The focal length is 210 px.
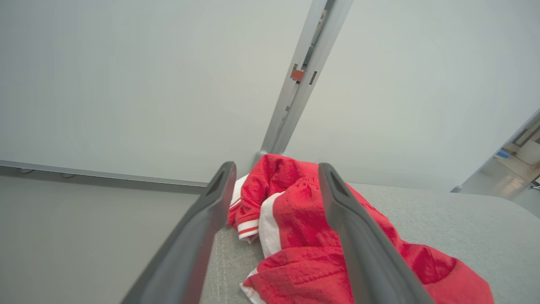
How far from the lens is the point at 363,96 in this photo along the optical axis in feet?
1.943

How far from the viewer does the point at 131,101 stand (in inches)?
19.21

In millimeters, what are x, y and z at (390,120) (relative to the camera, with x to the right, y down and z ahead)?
(386, -99, 657)

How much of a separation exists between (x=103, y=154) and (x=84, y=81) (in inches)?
7.93

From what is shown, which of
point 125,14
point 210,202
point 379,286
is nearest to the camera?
point 379,286

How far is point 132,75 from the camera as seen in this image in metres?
0.456

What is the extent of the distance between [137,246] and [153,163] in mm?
224

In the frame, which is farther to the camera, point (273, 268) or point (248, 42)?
point (248, 42)

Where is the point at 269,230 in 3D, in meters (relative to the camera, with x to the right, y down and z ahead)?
(0.000, 0.082, 0.216)

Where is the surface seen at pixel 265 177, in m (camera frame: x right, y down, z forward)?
(-0.005, 0.032, 0.256)

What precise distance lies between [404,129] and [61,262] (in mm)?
1008

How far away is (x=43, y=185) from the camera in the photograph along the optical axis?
1.845ft

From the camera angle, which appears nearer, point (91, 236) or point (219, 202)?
point (219, 202)

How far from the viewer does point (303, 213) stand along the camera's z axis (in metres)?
0.190

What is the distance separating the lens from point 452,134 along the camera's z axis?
739mm

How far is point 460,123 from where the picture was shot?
71.2 cm

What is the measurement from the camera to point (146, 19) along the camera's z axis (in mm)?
400

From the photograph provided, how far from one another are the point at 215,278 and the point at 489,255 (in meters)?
0.484

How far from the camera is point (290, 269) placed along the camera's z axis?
7.05 inches

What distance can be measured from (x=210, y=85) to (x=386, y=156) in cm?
64.7

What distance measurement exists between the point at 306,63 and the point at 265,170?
37.7 centimetres

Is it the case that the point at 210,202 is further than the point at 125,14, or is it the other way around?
the point at 125,14

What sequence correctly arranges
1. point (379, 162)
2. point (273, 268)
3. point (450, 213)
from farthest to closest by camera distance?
1. point (379, 162)
2. point (450, 213)
3. point (273, 268)
